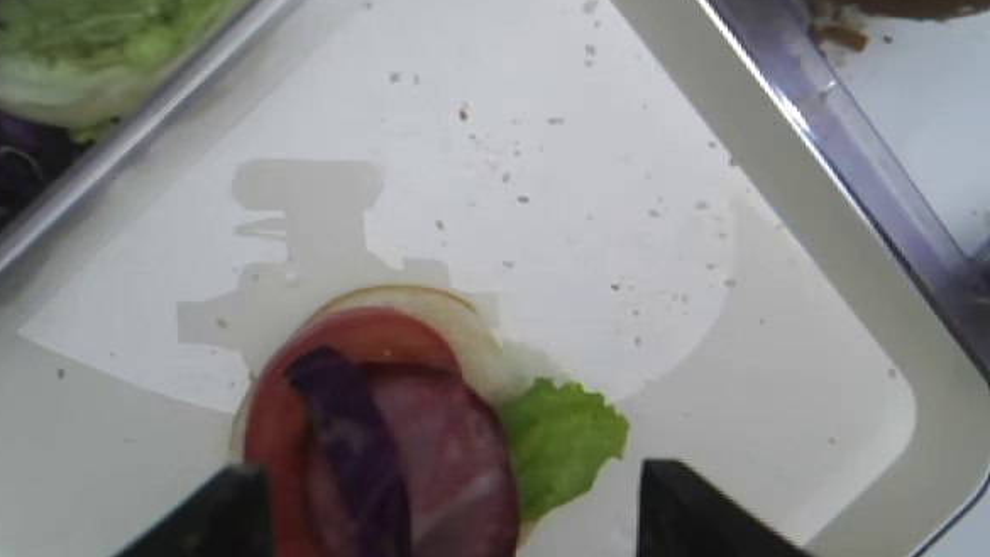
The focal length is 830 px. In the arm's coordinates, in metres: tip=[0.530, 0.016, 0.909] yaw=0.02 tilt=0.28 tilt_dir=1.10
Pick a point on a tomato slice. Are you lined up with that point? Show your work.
Tomato slice: at (374, 334)
Going straight down, the gripper lands at: (406, 400)
Gap right in the image ≈ -0.007 m
Gap up in the image ≈ 0.015 m
Image right, in the arm's axes = (cos(yaw), sin(yaw)) = (cos(0.02), sin(0.02)) = (1.000, 0.020)
Image up, in the arm's axes = (-sin(yaw), cos(yaw)) = (-0.020, 1.000)
Move = gap right × image right + gap up × image up = -0.007 × (1.000, 0.020) + 0.015 × (-0.020, 1.000) = (-0.007, 0.015) m
New position = tip + move = (0.530, 0.016) + (-0.007, 0.015) = (0.523, 0.031) m
Length of the move = √((-0.007)² + 0.015²) = 0.017 m
Lined up (within 0.02 m)? 0.017 < 0.02, so yes
